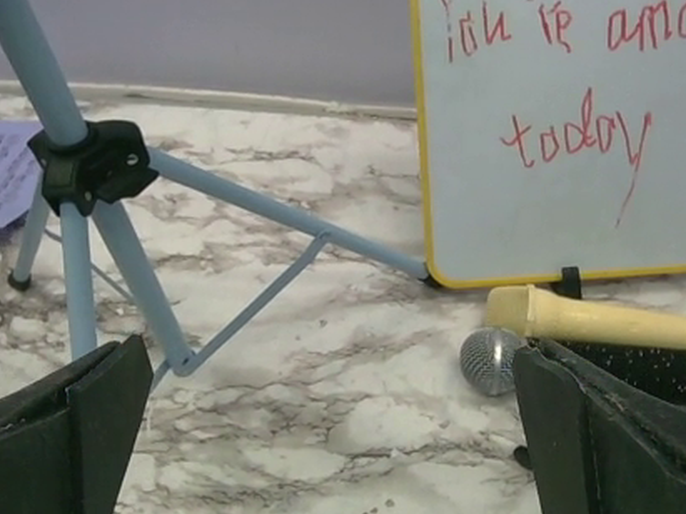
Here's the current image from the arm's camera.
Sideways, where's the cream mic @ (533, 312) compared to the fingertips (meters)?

It comes to 0.139 m to the right.

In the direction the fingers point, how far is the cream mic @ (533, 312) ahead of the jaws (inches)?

Estimated 8.5 in.

